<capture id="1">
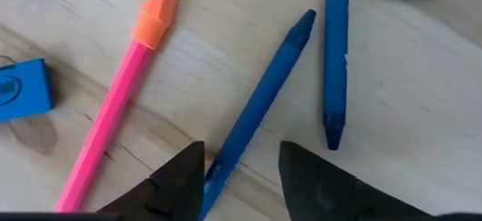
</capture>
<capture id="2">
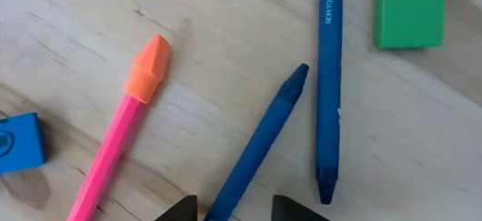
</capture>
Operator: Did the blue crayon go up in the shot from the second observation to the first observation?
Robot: Yes.
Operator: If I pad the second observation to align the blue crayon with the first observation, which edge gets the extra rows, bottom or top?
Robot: Bottom.
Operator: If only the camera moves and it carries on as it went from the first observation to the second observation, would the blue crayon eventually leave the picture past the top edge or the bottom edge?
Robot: The bottom edge.
